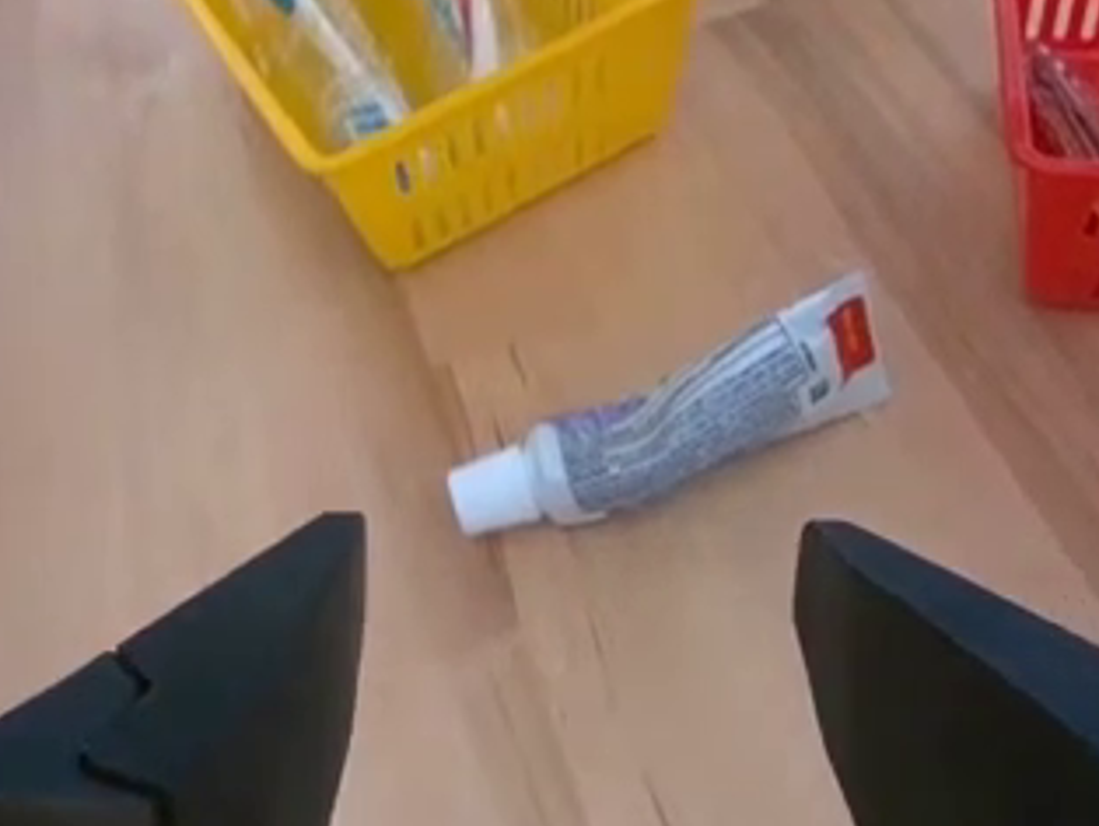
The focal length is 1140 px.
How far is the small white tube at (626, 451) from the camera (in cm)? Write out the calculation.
True size ≈ 9.9 cm
Edge pixels: (463, 530), (874, 334)
Size in the image = √((874 − 463)² + (530 − 334)²) = 455 px
Depth = focal length × true size ÷ size in the image = 1140 × 9.9 ÷ 455 = 24.8 cm
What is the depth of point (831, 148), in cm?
30.8
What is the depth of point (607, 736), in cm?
22.7
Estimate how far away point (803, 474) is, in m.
0.253
